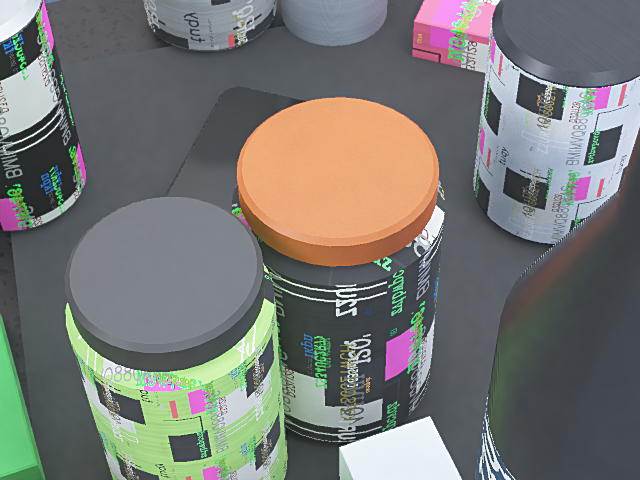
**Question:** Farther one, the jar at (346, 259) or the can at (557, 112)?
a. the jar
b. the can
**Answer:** b. the can

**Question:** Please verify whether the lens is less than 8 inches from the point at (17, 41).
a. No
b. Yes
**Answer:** a. No

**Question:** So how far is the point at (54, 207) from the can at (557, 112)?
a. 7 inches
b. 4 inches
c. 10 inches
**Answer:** c. 10 inches

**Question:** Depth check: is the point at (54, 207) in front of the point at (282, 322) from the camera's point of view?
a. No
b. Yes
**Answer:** a. No

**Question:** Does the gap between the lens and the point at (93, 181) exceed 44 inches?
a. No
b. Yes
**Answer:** a. No

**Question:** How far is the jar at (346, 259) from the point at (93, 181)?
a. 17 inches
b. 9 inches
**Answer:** b. 9 inches

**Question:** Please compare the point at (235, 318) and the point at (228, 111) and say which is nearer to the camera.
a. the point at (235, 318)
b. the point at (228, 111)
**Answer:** a. the point at (235, 318)

